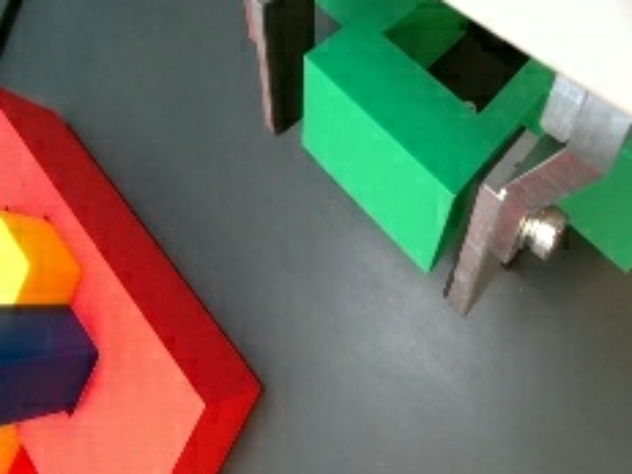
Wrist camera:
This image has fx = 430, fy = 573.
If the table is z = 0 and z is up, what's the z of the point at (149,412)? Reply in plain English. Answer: The point at (149,412) is 0.053 m above the table.
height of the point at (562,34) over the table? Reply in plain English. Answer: Relative to the table, the height of the point at (562,34) is 0.146 m.
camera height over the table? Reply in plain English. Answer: The lens's height over the table is 0.217 m.
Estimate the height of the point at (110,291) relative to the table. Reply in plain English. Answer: The point at (110,291) is 0.054 m above the table.
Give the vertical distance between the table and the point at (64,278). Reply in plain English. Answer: Measured up from the table, the point at (64,278) is at 0.062 m.
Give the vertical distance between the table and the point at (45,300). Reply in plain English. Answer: Measured up from the table, the point at (45,300) is at 0.067 m.
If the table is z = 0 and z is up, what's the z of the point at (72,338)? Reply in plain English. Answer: Relative to the table, the height of the point at (72,338) is 0.063 m.
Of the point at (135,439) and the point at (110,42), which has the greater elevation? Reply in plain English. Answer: Of the point at (135,439) and the point at (110,42), the point at (135,439) is higher.
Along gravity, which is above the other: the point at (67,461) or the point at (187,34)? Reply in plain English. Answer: Of the point at (67,461) and the point at (187,34), the point at (67,461) is higher.
